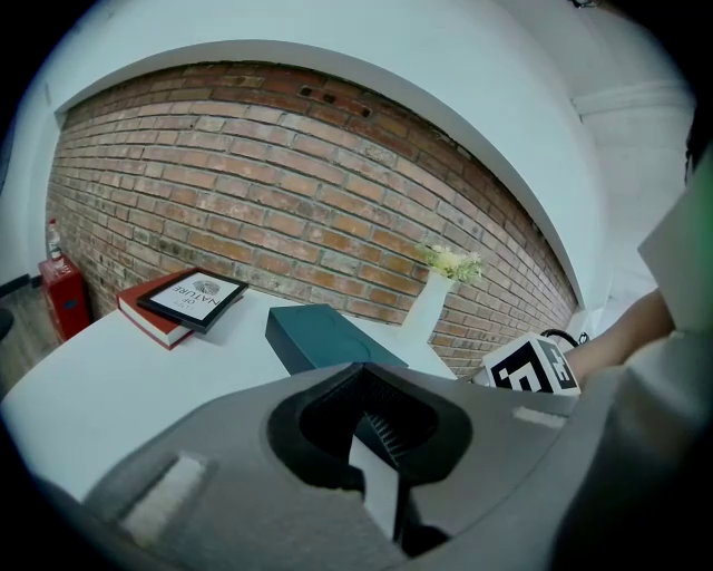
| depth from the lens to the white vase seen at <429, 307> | 459 mm. |
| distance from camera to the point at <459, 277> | 397 mm. |
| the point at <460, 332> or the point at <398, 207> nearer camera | The point at <398, 207>. |
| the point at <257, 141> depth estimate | 353 mm. |
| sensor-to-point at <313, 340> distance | 261 mm. |
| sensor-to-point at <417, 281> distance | 577 mm. |
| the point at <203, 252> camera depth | 405 mm. |
